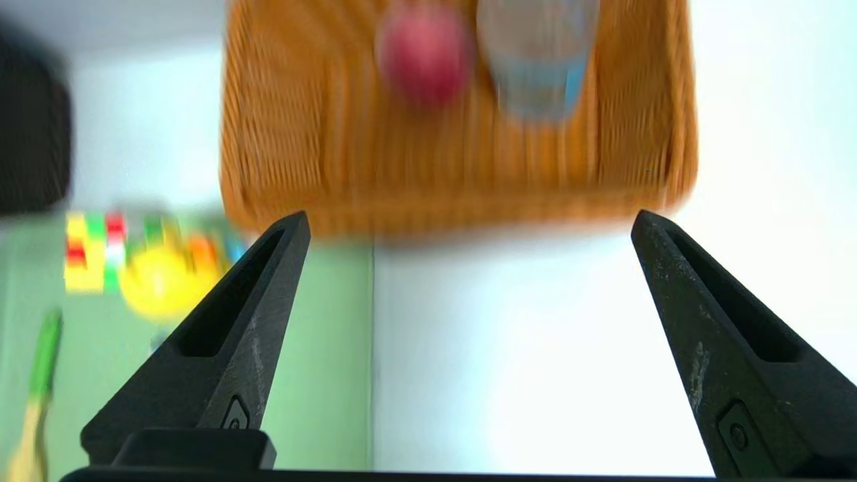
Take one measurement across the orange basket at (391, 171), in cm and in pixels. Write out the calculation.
True span ≈ 28.5 cm
Edge pixels: (223, 118), (695, 118)
Apparent span = 695 - 223 = 472 px
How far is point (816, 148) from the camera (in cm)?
31.4
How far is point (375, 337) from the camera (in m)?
0.345
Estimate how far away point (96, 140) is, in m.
0.417
